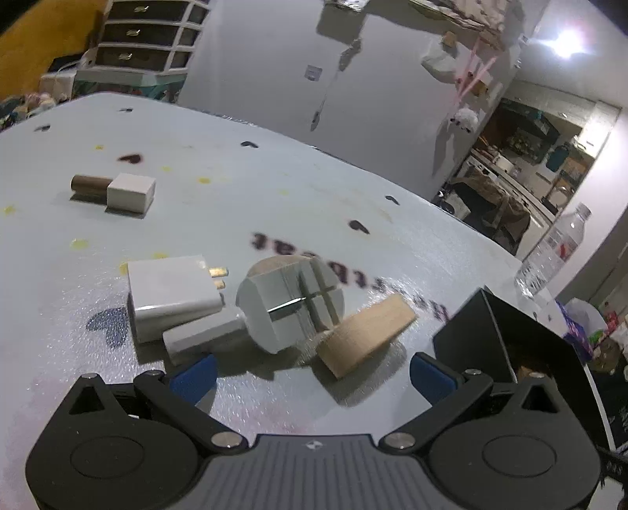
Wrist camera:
closest between the point at (500, 347) and the point at (446, 108) ... the point at (500, 347)
dist the point at (500, 347) to the point at (519, 120) ... 327.9 cm
measured distance the point at (513, 144) to the point at (508, 248) ... 237.2 cm
which farther the point at (383, 67) or the point at (519, 120) ... the point at (519, 120)
farther object (the point at (419, 274) | the point at (508, 248)) ... the point at (508, 248)
